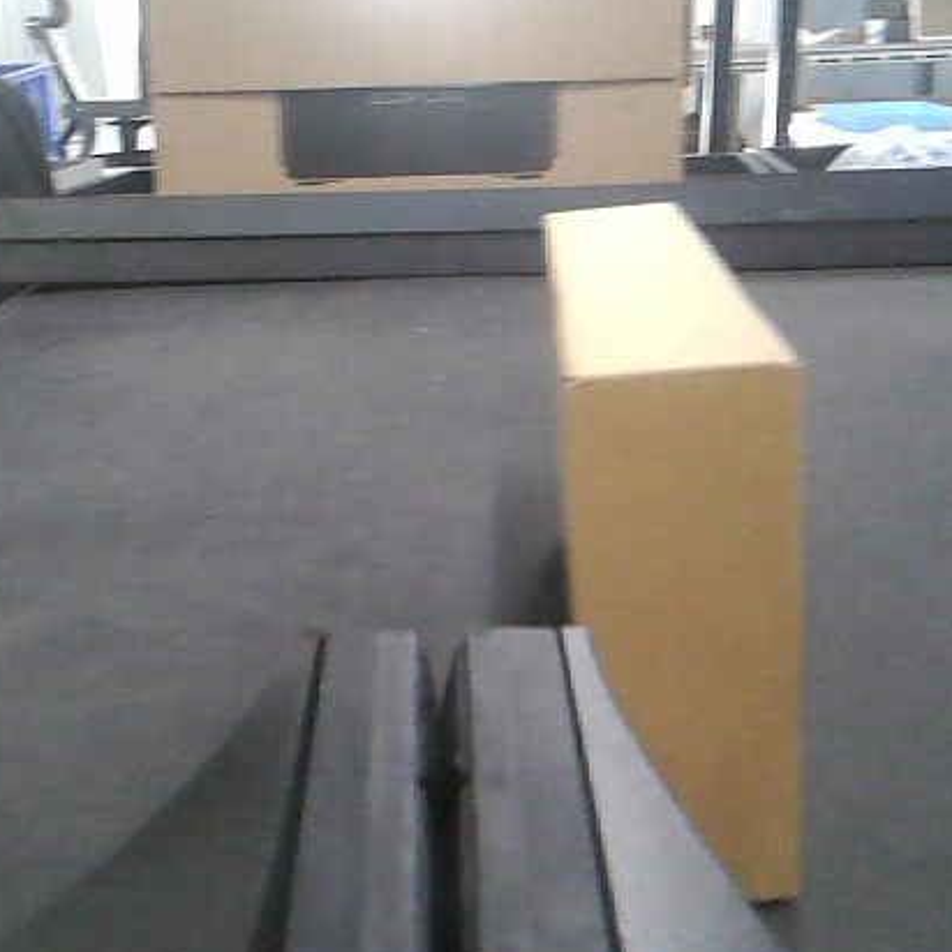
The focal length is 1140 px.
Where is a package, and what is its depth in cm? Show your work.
Location: (680, 384)
Edges: (570, 561), (800, 546)
Apparent size = √((800 - 570)² + (561 - 546)²) = 230 px
True size ≈ 5.2 cm
Depth = focal length · true size / apparent size = 1140 · 5.2 / 230 = 25.8 cm
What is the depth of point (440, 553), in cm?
49.5
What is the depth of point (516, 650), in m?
0.111
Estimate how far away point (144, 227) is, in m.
0.957
